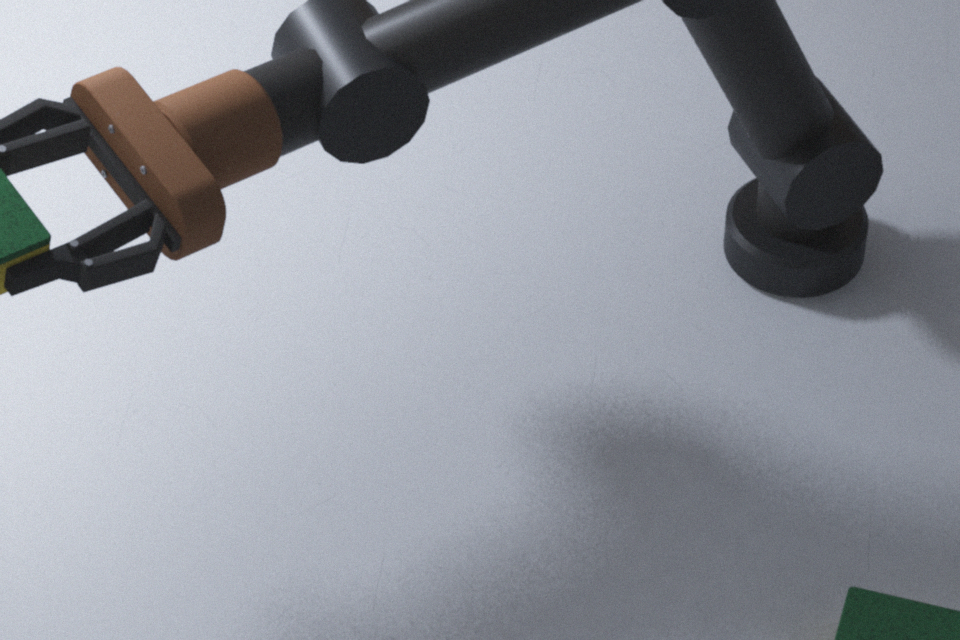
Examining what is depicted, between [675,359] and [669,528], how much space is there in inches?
5.64

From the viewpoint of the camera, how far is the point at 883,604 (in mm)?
1603

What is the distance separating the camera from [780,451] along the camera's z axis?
1734 mm

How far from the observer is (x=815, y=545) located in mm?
1680

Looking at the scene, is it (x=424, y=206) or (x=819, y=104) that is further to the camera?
(x=424, y=206)

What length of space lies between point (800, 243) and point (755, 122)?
4.71 inches

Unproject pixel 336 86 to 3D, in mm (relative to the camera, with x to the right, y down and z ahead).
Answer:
(-84, -137, 1624)

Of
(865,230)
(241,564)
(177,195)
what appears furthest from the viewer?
(865,230)

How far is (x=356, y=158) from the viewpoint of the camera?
65.58 inches

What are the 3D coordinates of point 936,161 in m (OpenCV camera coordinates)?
(0.318, -0.110, 1.923)

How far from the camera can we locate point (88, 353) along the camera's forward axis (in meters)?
1.795

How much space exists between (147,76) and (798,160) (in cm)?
50.8

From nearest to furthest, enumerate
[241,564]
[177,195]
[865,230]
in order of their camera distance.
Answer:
[177,195] < [241,564] < [865,230]

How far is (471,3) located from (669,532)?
0.344 meters

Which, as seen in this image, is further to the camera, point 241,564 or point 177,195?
point 241,564

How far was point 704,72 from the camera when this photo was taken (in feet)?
6.530

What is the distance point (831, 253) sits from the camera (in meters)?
1.809

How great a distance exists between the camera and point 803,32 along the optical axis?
2.022 meters

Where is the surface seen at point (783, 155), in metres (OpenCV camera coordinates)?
(0.193, -0.104, 1.755)

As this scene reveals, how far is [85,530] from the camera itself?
66.52 inches

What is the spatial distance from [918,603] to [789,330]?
0.264 meters

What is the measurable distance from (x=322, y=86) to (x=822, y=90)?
13.05 inches
